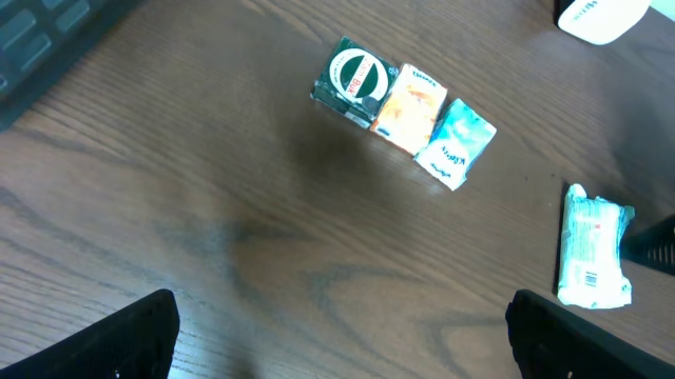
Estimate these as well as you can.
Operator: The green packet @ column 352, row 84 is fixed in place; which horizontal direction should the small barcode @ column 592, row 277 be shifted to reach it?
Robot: left
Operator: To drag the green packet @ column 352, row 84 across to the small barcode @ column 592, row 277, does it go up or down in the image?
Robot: down
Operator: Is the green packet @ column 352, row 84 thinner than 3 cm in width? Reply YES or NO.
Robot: NO.
